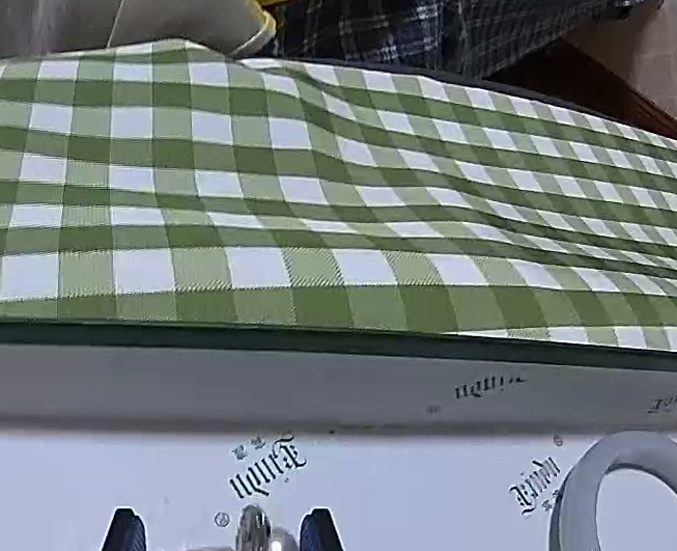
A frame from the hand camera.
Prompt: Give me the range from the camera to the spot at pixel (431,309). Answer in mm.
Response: 167 mm.

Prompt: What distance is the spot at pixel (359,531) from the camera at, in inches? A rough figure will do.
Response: 5 in.

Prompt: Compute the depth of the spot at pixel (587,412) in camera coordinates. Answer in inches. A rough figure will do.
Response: 6 in.

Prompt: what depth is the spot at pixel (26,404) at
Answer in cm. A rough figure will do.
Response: 12 cm.

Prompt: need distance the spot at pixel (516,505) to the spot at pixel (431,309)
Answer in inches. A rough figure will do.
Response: 2 in.

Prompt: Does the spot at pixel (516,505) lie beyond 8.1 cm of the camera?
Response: Yes.

